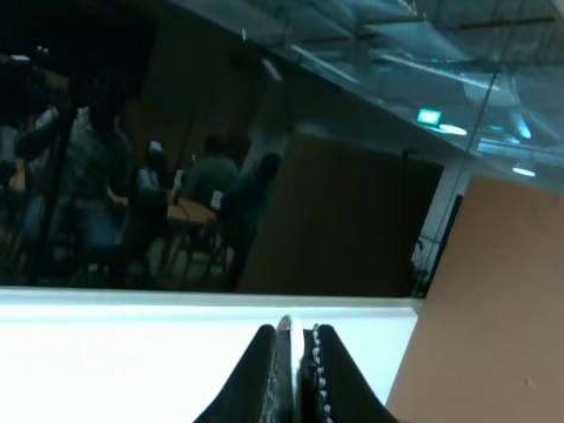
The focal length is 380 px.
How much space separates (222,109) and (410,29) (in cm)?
51.5

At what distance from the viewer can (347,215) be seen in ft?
2.890

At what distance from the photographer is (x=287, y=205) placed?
773 millimetres

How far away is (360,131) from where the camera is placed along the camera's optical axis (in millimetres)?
836

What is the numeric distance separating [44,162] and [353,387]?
57.0cm

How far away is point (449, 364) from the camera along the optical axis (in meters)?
0.947

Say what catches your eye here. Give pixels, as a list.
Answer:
- white cable [295,342]

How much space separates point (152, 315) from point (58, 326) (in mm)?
127

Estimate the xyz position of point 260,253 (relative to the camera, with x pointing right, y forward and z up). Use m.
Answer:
(-0.042, 0.765, -0.083)

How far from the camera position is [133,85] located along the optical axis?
0.554 m

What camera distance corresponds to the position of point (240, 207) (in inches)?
27.97

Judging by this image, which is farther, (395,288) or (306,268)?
(395,288)

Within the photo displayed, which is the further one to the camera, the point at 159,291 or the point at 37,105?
the point at 159,291

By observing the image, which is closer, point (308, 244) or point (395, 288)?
point (308, 244)

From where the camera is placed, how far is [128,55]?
540mm

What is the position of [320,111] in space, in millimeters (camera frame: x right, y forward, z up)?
(77, 761, 201)

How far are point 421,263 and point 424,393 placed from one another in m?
0.344

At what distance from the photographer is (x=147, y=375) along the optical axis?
0.627m
